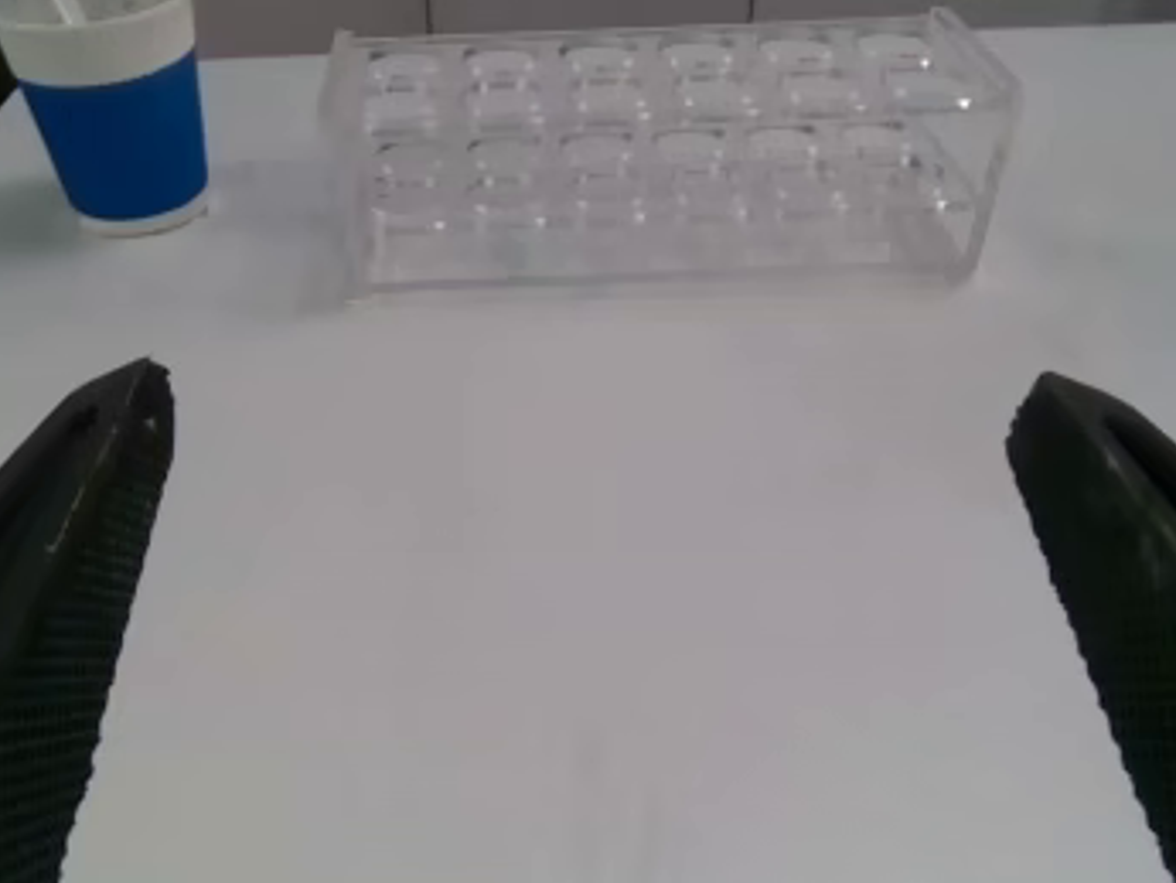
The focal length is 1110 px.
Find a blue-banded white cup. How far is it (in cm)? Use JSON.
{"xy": [103, 69], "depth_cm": 40.6}
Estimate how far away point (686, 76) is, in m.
0.40
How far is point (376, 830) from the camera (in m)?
0.25
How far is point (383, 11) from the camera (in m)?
1.34
